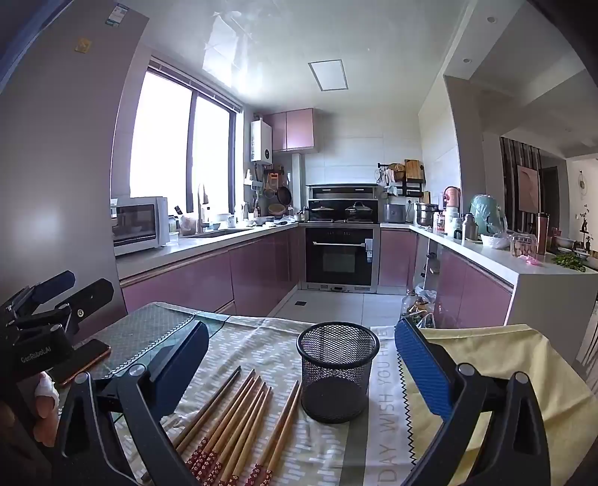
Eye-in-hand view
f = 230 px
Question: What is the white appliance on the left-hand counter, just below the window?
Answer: It is a microwave oven.

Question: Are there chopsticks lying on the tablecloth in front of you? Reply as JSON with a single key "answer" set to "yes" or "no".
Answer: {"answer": "yes"}

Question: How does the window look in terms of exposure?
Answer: Overexposed, washed out to white

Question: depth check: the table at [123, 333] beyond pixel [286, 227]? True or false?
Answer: false

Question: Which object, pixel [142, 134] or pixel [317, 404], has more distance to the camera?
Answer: pixel [142, 134]

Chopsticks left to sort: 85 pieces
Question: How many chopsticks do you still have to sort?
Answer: I still have 85 chopsticks left to sort.

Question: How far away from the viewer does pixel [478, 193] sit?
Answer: 1.40 m

